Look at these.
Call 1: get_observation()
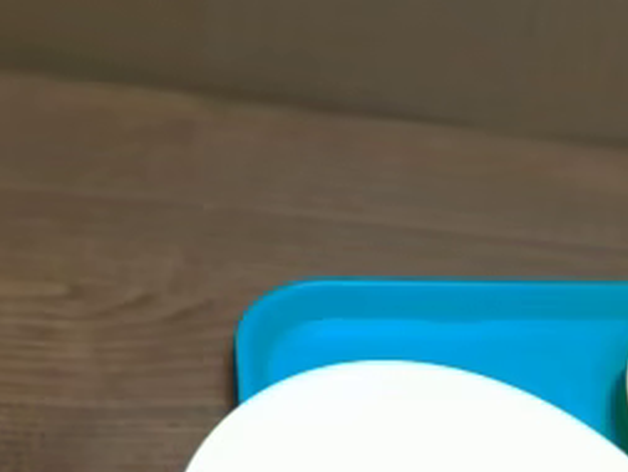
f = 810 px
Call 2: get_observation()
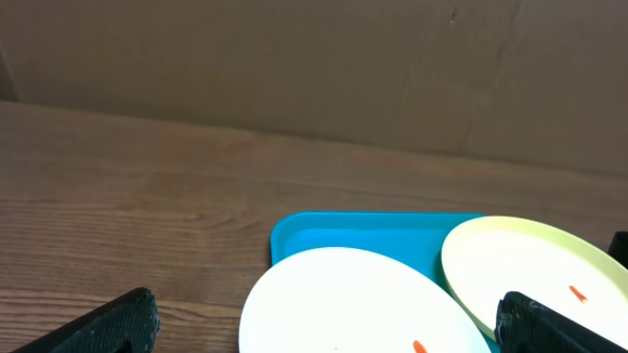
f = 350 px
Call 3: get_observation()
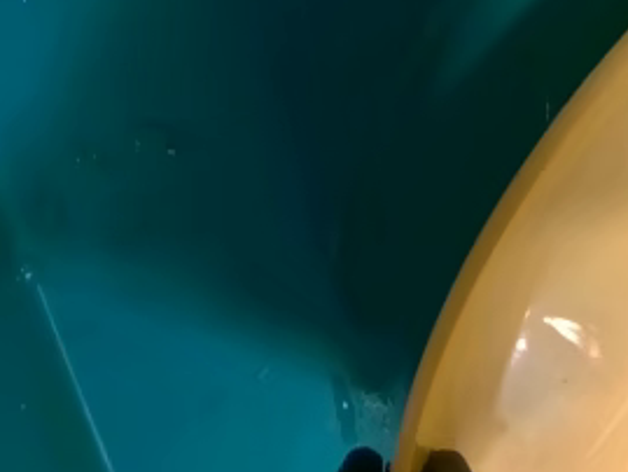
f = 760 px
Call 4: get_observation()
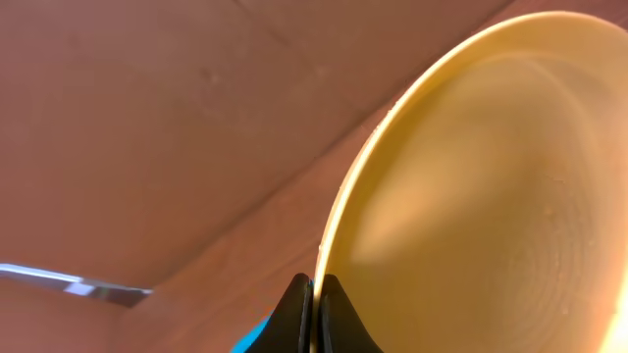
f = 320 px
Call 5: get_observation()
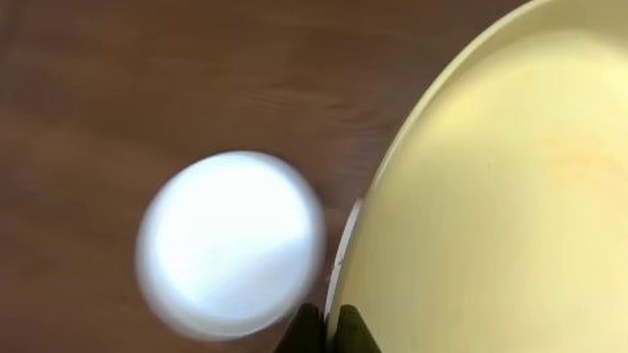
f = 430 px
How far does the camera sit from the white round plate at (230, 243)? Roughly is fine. 45 centimeters
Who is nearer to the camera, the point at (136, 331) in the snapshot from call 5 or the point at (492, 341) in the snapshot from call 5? the point at (492, 341) in the snapshot from call 5
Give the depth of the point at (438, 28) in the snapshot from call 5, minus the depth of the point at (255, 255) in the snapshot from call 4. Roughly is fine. -8 centimeters
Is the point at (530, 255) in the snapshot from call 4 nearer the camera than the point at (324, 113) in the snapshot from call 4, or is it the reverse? the point at (530, 255) in the snapshot from call 4
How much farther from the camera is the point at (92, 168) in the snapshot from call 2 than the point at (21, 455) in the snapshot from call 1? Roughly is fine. 14 centimeters
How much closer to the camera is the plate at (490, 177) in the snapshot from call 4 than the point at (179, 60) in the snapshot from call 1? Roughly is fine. 48 centimeters
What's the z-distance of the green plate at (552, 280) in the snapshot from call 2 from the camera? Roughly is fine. 34 centimeters
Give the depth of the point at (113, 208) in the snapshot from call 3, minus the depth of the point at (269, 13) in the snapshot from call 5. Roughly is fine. -42 centimeters
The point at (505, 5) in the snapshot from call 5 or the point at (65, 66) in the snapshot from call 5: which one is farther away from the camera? the point at (65, 66) in the snapshot from call 5
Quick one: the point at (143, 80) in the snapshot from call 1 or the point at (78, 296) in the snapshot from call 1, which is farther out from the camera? the point at (143, 80) in the snapshot from call 1
